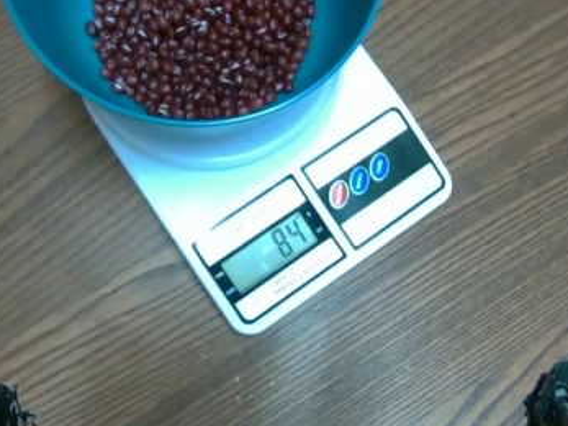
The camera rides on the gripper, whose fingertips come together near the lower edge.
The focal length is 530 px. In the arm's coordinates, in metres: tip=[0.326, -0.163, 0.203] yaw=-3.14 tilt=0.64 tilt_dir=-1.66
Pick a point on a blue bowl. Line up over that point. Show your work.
Blue bowl: at (36, 5)
Where the gripper would land: (252, 353)
Offset right in the image ≈ -0.101 m
Offset up in the image ≈ 0.154 m
Image right, in the arm's axes = (cos(yaw), sin(yaw)) = (cos(-3.14), sin(-3.14)) = (-1.000, -0.002)
Image up, in the arm's axes = (-sin(yaw), cos(yaw)) = (0.002, -1.000)
Move = offset right * image right + offset up * image up = -0.101 * (-1.000, -0.002) + 0.154 * (0.002, -1.000) = (0.101, -0.154) m
New position = tip + move = (0.326, -0.163) + (0.101, -0.154) = (0.427, -0.317) m
Distance to move = sqrt(0.101^2 + (-0.154)^2) = 0.184 m
Lined up already (within 0.02 m)? 0.184 >= 0.02, so no
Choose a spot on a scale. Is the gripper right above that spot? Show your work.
Scale: at (403, 108)
Where the gripper would land: (252, 353)
Offset right in the image ≈ 0.083 m
Offset up in the image ≈ 0.140 m
Image right, in the arm's axes = (cos(yaw), sin(yaw)) = (cos(-3.14), sin(-3.14)) = (-1.000, -0.002)
Image up, in the arm's axes = (-sin(yaw), cos(yaw)) = (0.002, -1.000)
Move = offset right * image right + offset up * image up = 0.083 * (-1.000, -0.002) + 0.140 * (0.002, -1.000) = (-0.083, -0.140) m
New position = tip + move = (0.326, -0.163) + (-0.083, -0.140) = (0.243, -0.303) m
Distance to move = sqrt((-0.083)^2 + (-0.140)^2) = 0.163 m
Lined up (within 0.02 m)? 0.163 >= 0.02, so no
